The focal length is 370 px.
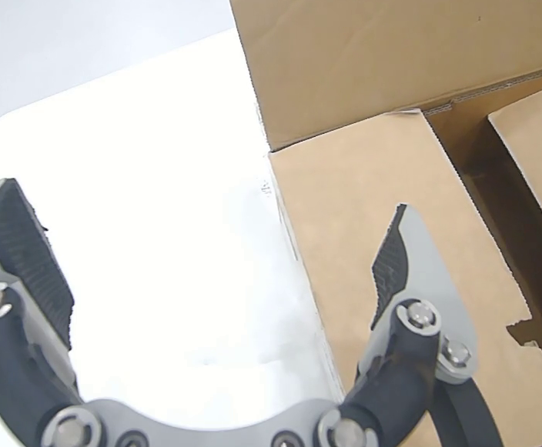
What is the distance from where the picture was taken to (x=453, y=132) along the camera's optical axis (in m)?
0.350

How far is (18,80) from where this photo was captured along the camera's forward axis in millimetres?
1354

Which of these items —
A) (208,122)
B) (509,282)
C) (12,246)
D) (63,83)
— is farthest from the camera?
(63,83)

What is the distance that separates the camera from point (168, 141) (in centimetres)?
49.5

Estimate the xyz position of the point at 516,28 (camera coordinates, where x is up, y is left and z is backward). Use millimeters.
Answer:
(147, -187, -284)

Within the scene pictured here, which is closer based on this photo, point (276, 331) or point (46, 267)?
point (46, 267)

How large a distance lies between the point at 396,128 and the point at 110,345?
37.3 cm

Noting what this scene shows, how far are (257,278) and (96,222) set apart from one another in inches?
8.87

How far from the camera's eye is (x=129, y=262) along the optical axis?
17.46 inches

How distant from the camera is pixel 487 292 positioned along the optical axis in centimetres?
24.9

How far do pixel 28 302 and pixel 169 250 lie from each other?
37.4cm

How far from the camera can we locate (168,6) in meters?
1.424

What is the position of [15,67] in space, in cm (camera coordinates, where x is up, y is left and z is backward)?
(67.2, 109.7, -138.0)

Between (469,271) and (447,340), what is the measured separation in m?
0.183

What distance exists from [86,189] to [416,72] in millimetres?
419

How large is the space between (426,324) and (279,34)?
9.27 inches

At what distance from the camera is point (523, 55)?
295 millimetres

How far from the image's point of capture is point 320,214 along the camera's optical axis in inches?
10.89

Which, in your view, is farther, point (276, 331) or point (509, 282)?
point (276, 331)

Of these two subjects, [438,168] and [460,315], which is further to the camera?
[438,168]

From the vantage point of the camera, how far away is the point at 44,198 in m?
0.478

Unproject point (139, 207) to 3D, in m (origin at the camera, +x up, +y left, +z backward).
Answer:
(0.020, 0.172, -0.467)

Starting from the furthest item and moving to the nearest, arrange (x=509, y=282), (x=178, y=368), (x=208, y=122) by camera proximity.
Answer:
(x=208, y=122)
(x=178, y=368)
(x=509, y=282)
